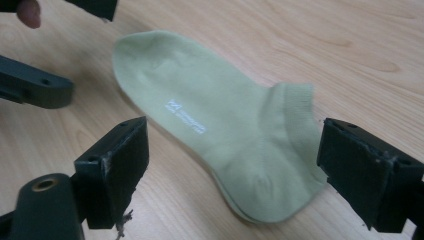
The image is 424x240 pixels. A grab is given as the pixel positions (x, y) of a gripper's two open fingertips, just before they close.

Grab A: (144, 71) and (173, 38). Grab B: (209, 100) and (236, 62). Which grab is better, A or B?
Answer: A

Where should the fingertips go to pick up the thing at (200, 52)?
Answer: [[98, 80], [144, 75]]

